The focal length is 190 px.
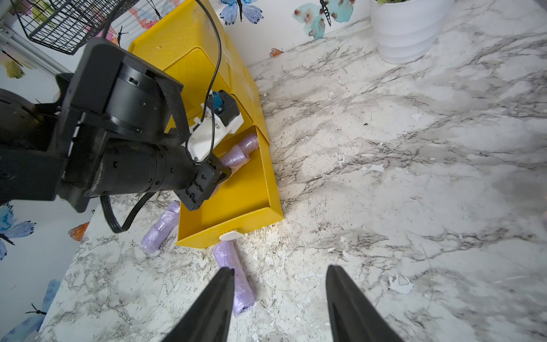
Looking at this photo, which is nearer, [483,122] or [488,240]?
[488,240]

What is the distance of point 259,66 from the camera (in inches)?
22.91

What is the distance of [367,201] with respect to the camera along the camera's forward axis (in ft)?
0.971

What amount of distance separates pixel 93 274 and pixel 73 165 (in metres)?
0.517

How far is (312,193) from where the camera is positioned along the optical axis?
0.338 m

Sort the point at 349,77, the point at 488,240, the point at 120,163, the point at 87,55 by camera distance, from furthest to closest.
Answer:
the point at 349,77 → the point at 488,240 → the point at 120,163 → the point at 87,55

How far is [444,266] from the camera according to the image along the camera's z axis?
23.0 centimetres

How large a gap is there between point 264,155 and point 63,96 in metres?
0.258

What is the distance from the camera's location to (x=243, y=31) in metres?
0.522

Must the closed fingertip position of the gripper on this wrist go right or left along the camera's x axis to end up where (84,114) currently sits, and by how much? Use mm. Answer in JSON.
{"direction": "left", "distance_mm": 136}

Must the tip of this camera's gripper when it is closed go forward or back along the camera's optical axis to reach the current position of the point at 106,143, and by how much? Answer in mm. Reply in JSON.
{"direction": "forward", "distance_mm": 59}

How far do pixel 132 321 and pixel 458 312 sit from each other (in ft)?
1.725

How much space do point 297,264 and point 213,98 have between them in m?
0.253

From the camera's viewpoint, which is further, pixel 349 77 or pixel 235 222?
pixel 349 77

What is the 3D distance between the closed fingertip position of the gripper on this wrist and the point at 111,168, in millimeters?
156

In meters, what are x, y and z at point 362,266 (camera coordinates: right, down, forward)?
(0.120, 0.124, 0.263)

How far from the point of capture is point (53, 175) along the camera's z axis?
0.423 ft

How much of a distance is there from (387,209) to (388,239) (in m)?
0.040

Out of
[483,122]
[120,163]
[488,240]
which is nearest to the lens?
[120,163]

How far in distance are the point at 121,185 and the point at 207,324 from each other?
0.152 metres

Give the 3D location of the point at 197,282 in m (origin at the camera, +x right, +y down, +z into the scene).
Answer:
(-0.143, 0.195, 0.354)

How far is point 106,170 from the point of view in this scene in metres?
0.153

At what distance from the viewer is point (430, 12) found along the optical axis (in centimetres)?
29.2

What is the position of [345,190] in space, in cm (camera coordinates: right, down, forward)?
(11.7, 3.2, 31.7)

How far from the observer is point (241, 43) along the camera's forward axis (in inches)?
21.59

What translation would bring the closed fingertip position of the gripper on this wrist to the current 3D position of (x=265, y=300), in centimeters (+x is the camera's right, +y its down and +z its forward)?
(-1.4, 13.6, 19.8)

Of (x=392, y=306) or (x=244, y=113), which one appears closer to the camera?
(x=392, y=306)
